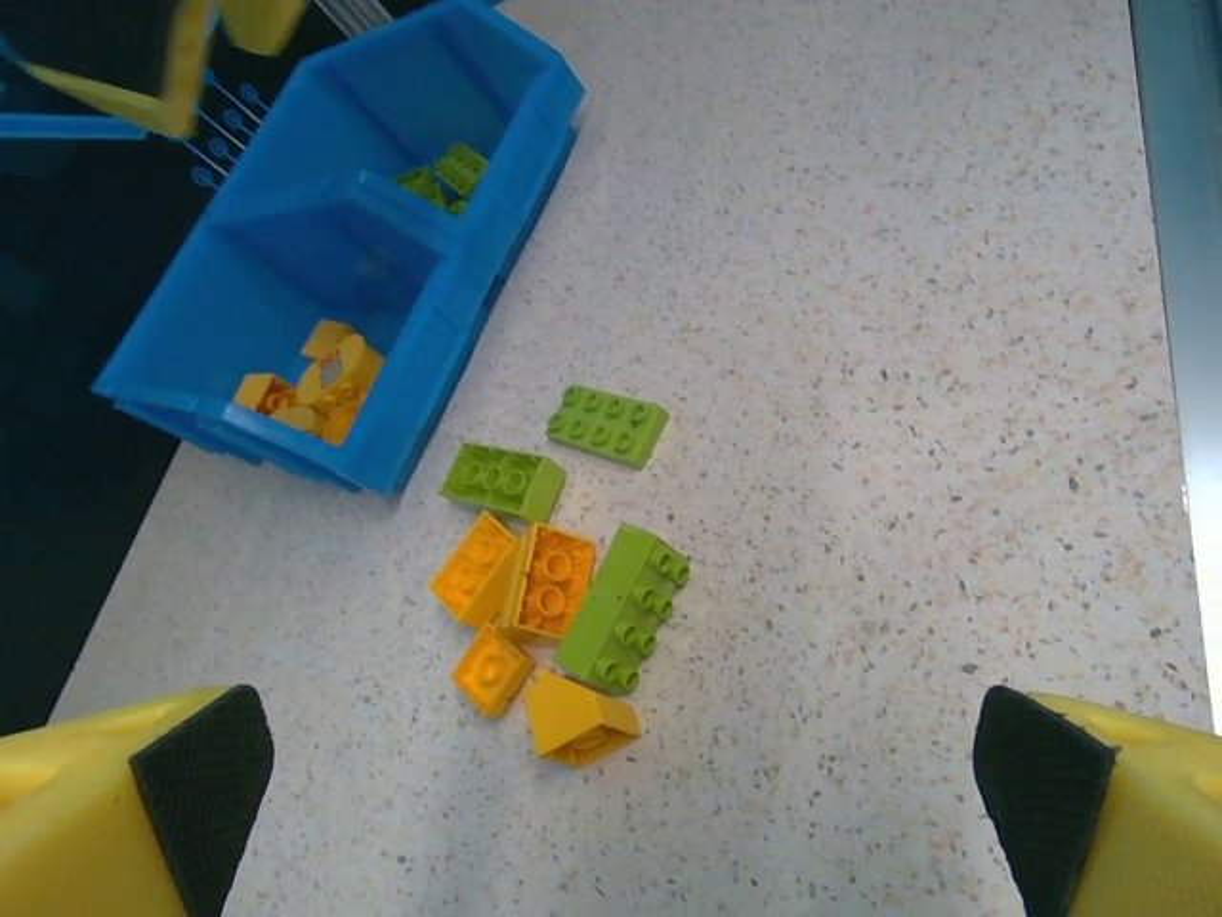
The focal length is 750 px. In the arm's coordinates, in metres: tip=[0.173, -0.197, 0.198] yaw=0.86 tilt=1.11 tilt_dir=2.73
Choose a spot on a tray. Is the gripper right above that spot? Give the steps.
Tray: at (430, 383)
Going straight down, the gripper lands at: (935, 844)
Offset right in the picture ≈ -0.225 m
Offset up in the picture ≈ 0.244 m
Picture right, in the arm's axes = (cos(yaw), sin(yaw)) = (cos(0.86), sin(0.86)) = (0.652, 0.758)
Picture up, in the arm's axes = (-sin(yaw), cos(yaw)) = (-0.758, 0.652)
Move = offset right * picture right + offset up * picture up = -0.225 * (0.652, 0.758) + 0.244 * (-0.758, 0.652) = (-0.332, -0.011) m
New position = tip + move = (0.173, -0.197) + (-0.332, -0.011) = (-0.159, -0.208) m
Distance to move = sqrt((-0.332)^2 + (-0.011)^2) = 0.332 m
Lined up (within 0.02 m)? 0.332 >= 0.02, so no
